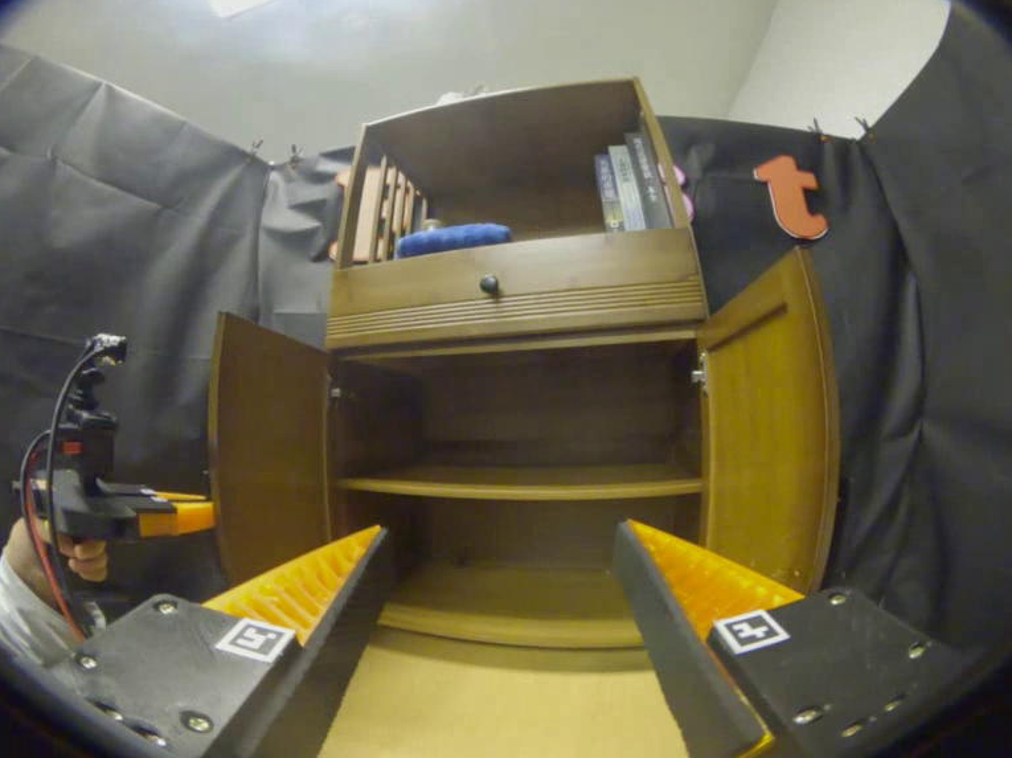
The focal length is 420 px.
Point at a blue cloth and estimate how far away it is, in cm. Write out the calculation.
Position in the image: (450, 241)
Edges: (395, 247), (509, 229)
Apparent span = sqrt((509 - 395)^2 + (247 - 229)^2) = 115 px
True span: about 20.0 cm
Distance from the camera = focal length * true span / apparent span = 420 * 20.0 / 115 = 73.0 cm
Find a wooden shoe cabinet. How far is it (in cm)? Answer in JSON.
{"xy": [515, 293], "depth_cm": 61.0}
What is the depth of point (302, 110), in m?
2.129
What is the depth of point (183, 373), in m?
0.748
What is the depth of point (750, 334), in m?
0.357
